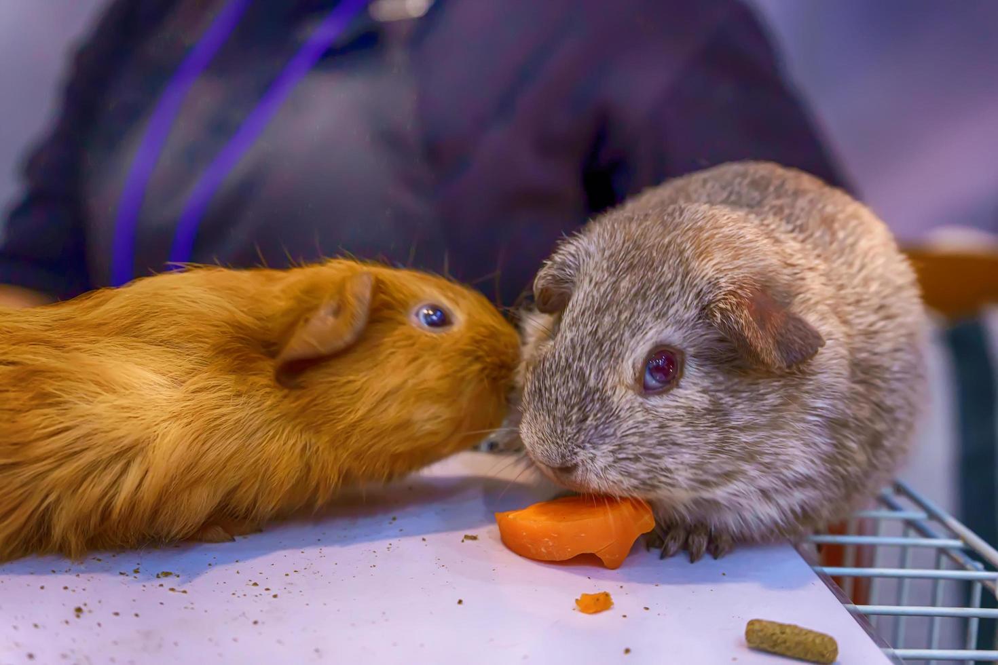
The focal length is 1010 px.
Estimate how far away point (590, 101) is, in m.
0.371
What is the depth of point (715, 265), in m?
0.269
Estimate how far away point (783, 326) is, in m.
0.252
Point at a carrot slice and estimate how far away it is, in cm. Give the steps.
Position in the image: (576, 528)
Endpoints: (500, 533), (654, 524)
Apparent size = sqrt((654 - 500)^2 + (533 - 524)^2) = 154 px
Physical size: about 4.0 cm
Distance from the camera = focal length * physical size / apparent size = 1010 * 4.0 / 154 = 26.2 cm
